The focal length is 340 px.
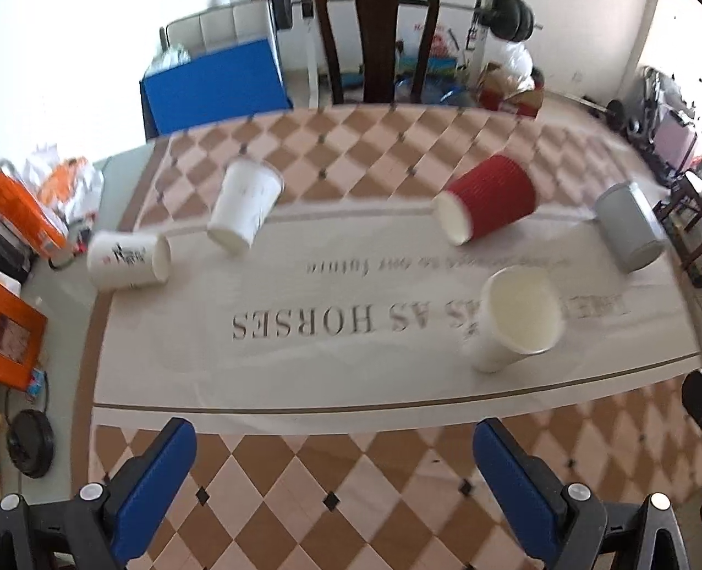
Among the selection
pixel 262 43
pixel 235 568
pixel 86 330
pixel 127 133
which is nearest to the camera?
pixel 235 568

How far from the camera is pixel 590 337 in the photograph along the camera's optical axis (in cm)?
31.7

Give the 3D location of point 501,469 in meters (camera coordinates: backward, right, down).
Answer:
(-0.084, 0.047, 0.054)

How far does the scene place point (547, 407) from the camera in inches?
11.04

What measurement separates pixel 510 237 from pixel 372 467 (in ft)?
1.009

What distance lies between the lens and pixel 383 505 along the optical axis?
24.1cm

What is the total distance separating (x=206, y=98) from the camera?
0.893m

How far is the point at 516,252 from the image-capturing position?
14.69 inches

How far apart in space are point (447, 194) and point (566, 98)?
9.167 ft

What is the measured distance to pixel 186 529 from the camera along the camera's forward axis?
0.728 feet

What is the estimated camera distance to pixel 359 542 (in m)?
0.224

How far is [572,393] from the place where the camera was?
286 mm

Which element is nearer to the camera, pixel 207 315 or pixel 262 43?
pixel 207 315

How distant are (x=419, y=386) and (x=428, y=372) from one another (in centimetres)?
1.6

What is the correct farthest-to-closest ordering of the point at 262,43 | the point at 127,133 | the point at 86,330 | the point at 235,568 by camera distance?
the point at 262,43 > the point at 127,133 > the point at 86,330 > the point at 235,568

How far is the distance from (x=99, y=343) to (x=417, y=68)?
1.258 meters

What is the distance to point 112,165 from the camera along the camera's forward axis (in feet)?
1.623

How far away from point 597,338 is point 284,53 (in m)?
2.331

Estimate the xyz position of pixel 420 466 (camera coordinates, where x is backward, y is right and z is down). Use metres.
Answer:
(-0.258, 0.063, 0.155)

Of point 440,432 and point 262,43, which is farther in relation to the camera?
point 262,43

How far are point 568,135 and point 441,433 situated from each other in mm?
613

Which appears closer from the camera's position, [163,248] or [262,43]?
[163,248]

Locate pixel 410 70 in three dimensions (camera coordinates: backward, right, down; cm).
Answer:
(-167.7, 35.8, -126.6)
